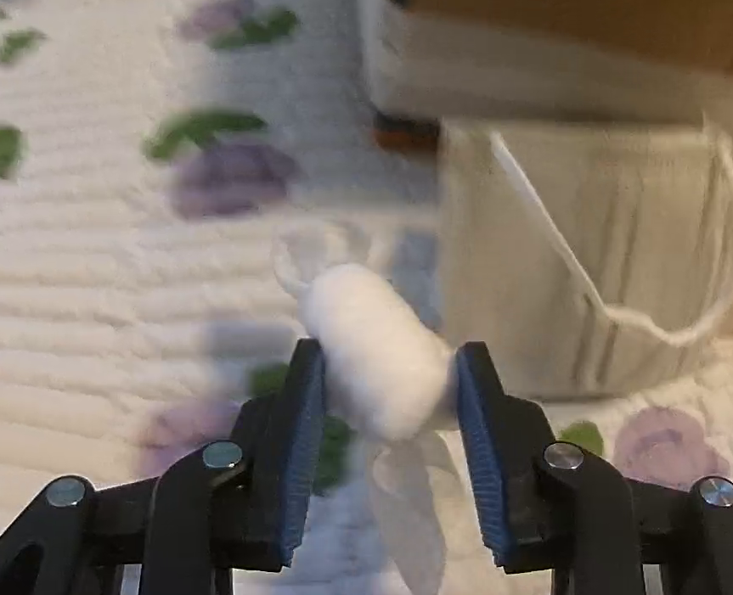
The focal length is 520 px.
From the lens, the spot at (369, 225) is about 189 mm away.
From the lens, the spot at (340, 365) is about 111 mm away.
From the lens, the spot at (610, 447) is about 147 mm away.
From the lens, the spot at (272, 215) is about 189 mm away.
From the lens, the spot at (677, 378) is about 161 mm away.
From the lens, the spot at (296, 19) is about 245 mm away.
